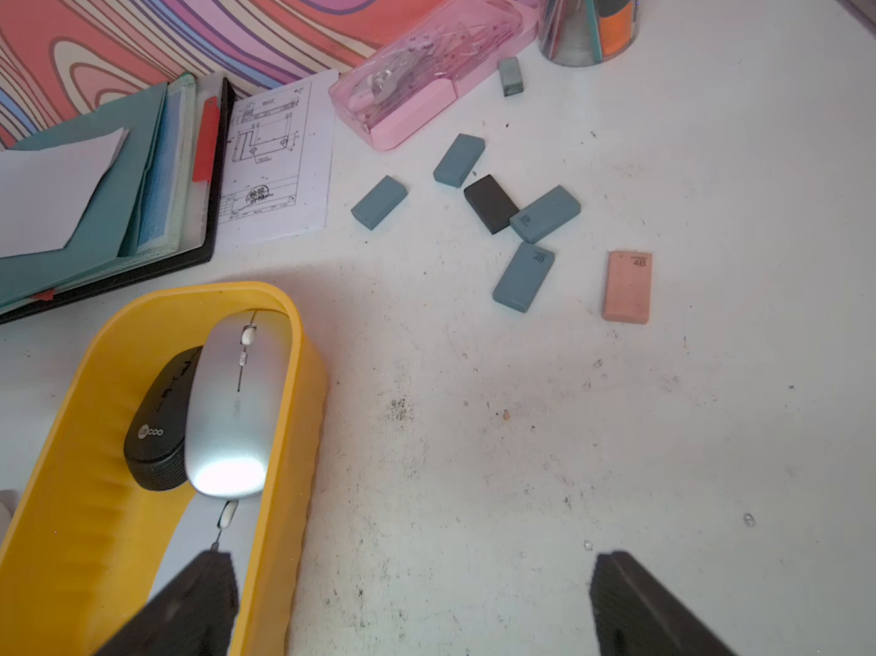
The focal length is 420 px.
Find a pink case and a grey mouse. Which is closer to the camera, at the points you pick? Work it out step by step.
Pink case: at (422, 71), depth ≈ 41.4 cm
Grey mouse: at (246, 350), depth ≈ 26.3 cm
Comparison: 26.3 < 41.4
Closer: grey mouse
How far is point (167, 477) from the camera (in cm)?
28.2
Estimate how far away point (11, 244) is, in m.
0.416
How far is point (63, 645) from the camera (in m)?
0.255
